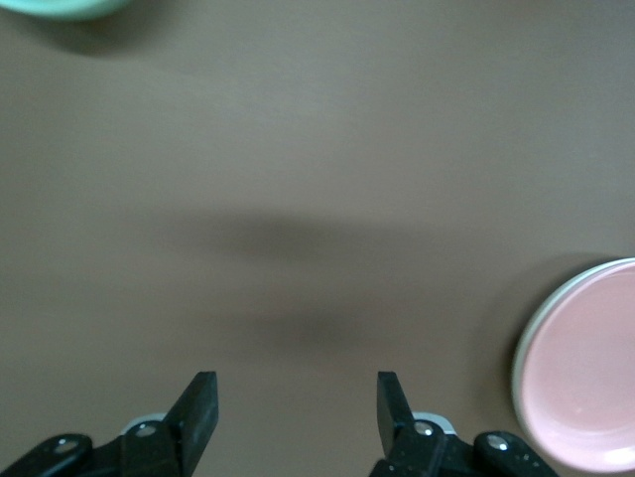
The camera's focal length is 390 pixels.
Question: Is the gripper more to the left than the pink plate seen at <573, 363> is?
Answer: Yep.

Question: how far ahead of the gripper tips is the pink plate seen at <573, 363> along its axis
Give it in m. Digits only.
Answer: 0.175

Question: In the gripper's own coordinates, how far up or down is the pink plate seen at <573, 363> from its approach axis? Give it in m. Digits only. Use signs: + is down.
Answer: 0.062

